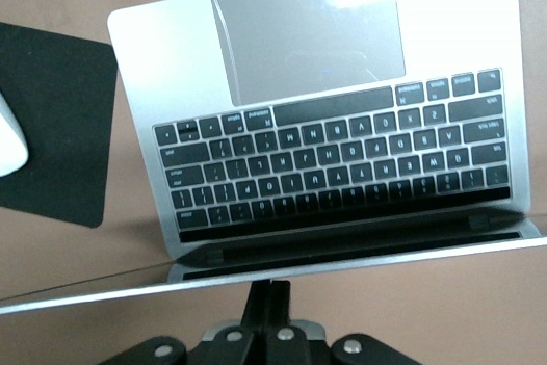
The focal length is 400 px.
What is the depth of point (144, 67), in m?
0.315
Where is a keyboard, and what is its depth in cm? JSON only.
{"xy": [412, 147], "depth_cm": 31.3}
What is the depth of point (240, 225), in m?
0.338
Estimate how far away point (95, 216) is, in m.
0.354
